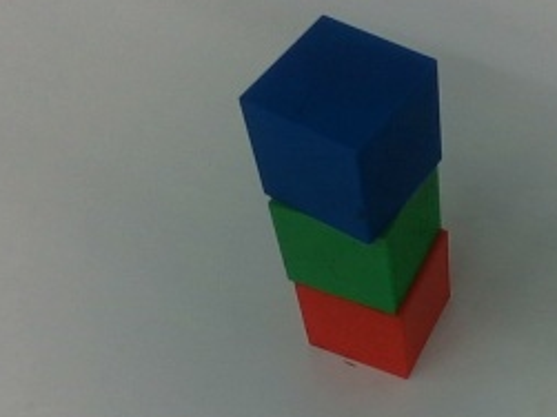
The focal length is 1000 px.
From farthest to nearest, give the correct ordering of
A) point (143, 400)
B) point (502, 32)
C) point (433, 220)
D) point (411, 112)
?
1. point (502, 32)
2. point (143, 400)
3. point (433, 220)
4. point (411, 112)

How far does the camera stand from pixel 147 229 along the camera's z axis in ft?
1.66

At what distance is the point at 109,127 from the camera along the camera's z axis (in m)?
0.55

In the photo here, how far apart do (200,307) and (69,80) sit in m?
0.17

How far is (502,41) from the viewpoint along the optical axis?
1.815 ft

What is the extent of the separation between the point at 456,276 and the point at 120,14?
262 millimetres

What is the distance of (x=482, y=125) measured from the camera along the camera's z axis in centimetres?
51.9

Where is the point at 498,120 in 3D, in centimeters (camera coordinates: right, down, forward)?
(11.4, -4.6, 51.9)

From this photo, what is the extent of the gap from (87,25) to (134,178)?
12.0cm

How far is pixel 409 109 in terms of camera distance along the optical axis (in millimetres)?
344

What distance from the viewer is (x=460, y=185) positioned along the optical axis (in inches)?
19.55

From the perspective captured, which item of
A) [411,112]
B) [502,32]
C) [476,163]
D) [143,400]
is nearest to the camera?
[411,112]

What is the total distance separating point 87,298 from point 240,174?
9.9 centimetres

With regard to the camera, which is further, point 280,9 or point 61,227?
point 280,9

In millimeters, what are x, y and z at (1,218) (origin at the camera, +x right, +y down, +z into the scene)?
(-139, 6, 524)

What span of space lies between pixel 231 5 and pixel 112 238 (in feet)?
0.55

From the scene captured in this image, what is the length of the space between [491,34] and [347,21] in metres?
0.08

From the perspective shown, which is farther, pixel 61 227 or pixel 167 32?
pixel 167 32

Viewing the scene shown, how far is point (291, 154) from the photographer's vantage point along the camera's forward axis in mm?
351

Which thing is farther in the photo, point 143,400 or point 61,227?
point 61,227

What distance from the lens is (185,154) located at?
53.2 centimetres

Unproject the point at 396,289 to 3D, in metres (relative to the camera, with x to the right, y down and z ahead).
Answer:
(0.046, 0.032, 0.393)

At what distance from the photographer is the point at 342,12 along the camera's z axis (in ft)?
1.90
